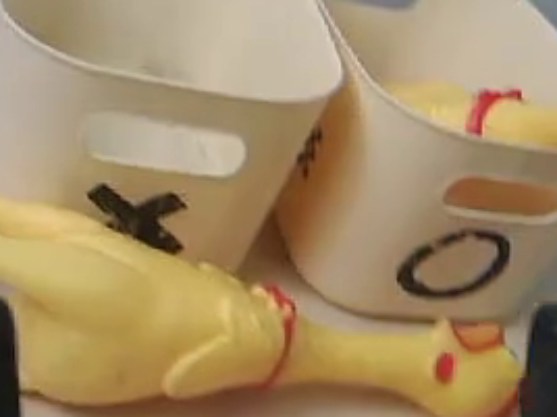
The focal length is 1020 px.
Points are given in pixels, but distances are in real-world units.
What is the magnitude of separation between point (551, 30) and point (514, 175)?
186 mm

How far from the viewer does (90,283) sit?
0.44 metres

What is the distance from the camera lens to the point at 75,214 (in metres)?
0.49

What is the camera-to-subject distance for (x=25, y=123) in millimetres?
479

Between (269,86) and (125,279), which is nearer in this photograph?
(125,279)

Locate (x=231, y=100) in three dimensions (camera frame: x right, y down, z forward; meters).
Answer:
(-0.022, -0.050, 0.469)

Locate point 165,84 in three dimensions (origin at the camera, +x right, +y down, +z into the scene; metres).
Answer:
(-0.051, -0.056, 0.455)

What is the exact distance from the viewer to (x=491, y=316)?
25.20 inches

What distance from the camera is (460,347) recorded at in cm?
54.7

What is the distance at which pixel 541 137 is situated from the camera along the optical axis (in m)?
0.55

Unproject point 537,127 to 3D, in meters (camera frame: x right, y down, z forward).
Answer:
(0.138, -0.044, 0.549)

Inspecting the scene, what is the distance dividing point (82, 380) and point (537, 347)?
0.37 meters

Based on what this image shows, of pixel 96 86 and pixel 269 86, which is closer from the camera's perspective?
pixel 96 86

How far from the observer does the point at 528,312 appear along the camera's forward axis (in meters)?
0.68

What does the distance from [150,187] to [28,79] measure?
3.19 inches

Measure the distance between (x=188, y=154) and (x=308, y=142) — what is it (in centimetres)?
11.3

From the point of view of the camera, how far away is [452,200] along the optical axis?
568mm

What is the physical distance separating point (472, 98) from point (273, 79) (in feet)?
0.39

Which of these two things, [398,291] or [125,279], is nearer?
[125,279]

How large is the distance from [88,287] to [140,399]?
7.4cm

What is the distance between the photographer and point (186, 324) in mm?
459
